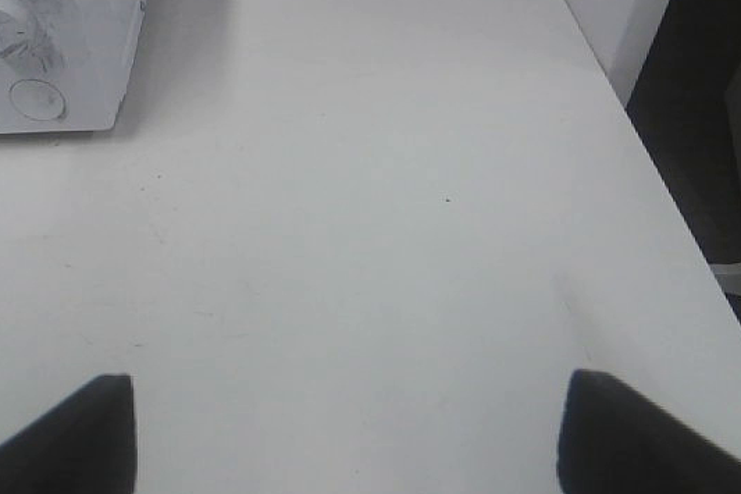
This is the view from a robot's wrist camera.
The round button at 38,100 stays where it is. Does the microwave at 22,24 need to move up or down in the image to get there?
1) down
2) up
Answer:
1
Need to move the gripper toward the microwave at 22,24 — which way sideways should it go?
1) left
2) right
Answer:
1
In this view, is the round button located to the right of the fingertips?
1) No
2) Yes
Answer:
1
